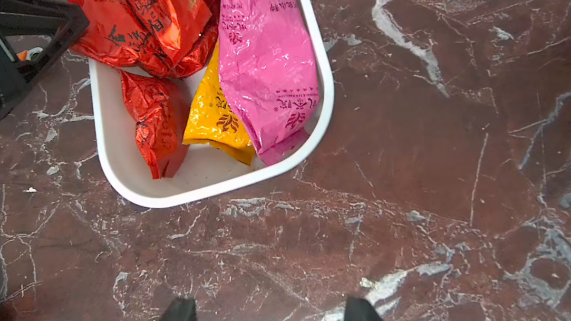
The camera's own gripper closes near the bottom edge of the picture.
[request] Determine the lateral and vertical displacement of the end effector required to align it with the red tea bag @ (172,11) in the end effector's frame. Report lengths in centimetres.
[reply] left by 7.0 centimetres, then up by 3.5 centimetres
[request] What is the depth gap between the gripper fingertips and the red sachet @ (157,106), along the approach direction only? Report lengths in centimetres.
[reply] approximately 16.9 centimetres
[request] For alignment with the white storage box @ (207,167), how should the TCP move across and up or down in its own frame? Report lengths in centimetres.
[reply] left by 5.0 centimetres, then down by 7.7 centimetres
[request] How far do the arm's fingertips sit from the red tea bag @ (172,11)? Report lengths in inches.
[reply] approximately 8.3 inches
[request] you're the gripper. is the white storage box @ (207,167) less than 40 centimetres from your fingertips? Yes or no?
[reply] yes
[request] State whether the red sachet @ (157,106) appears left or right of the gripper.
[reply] left
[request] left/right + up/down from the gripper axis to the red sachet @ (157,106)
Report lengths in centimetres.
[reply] left by 8.1 centimetres, then down by 2.2 centimetres
